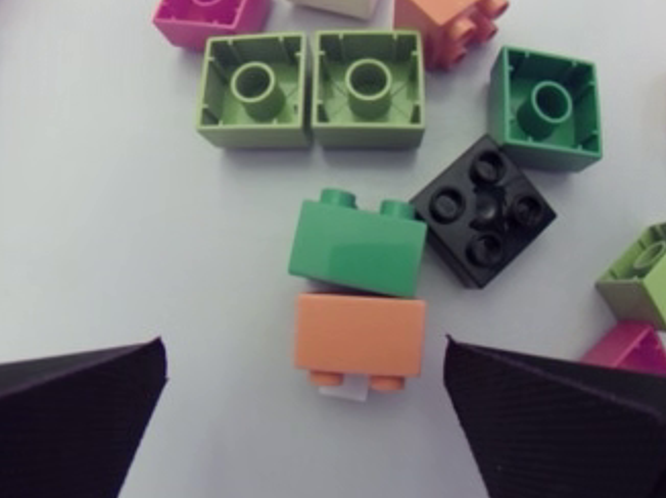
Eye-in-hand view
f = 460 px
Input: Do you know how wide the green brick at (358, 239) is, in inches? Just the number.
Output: 0.7
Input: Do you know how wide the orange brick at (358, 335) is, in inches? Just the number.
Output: 0.7
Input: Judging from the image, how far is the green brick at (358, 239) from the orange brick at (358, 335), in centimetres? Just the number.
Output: 2.3
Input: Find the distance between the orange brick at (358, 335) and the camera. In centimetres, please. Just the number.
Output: 10.9
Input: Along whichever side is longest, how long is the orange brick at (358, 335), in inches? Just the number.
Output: 1.2
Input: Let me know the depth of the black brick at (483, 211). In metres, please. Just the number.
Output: 0.121
